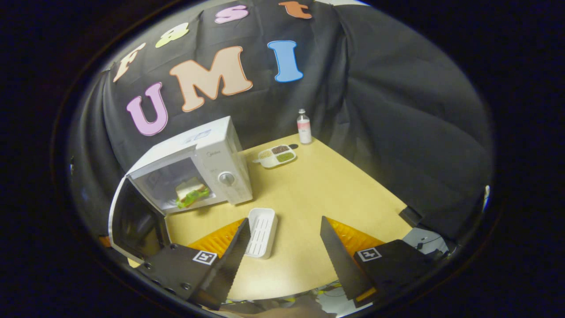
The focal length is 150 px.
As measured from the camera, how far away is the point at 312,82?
668mm

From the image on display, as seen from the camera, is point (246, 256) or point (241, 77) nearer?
point (246, 256)

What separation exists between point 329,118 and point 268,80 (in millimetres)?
483

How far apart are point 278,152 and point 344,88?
65.2 cm

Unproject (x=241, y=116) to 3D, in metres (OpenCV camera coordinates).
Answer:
(-0.208, -0.271, 0.674)

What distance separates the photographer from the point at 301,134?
0.674 metres

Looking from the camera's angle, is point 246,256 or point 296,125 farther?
point 296,125

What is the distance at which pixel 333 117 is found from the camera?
86.6cm

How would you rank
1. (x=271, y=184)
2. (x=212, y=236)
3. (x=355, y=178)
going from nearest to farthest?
(x=212, y=236) → (x=355, y=178) → (x=271, y=184)

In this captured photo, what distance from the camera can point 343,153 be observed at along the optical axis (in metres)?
0.986

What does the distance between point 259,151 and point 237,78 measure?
0.449 meters

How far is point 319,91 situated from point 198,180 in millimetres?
809

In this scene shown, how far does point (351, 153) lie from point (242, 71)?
93.9 cm

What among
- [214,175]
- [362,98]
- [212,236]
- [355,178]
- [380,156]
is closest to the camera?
[212,236]

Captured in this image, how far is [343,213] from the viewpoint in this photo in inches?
13.09

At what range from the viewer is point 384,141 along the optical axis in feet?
2.331

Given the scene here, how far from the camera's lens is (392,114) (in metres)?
0.579

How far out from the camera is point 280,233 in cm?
32.4

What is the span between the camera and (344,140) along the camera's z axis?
93.8 centimetres

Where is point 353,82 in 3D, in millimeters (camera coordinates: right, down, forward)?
(457, -588, 685)

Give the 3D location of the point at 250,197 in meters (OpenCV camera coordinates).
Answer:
(-0.099, 0.125, 0.432)

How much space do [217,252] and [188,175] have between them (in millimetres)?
668
